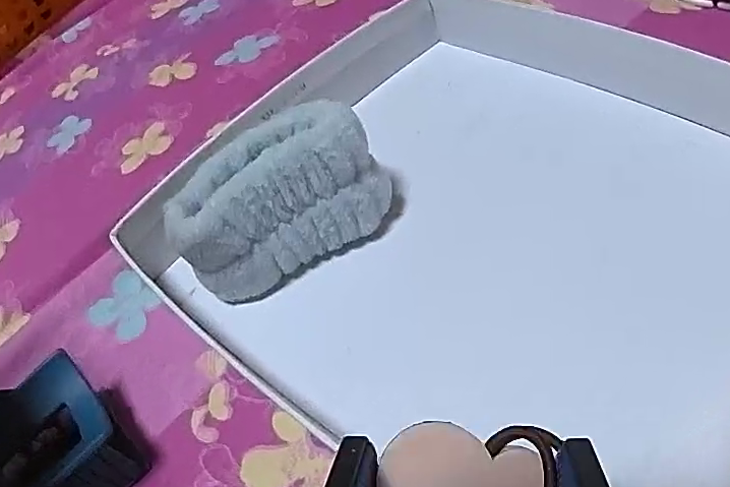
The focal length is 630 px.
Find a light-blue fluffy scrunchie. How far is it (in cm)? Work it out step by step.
Pixel: (298, 189)
Edge pixels: (178, 255), (368, 149)
Apparent size = sqrt((368 - 178)^2 + (255 - 149)^2) = 218 px
Physical size: about 7.7 cm
Distance from the camera = focal length * physical size / apparent size = 630 * 7.7 / 218 = 22.3 cm
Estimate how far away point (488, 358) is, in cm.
20.4
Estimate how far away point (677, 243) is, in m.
0.221
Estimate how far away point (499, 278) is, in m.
0.223
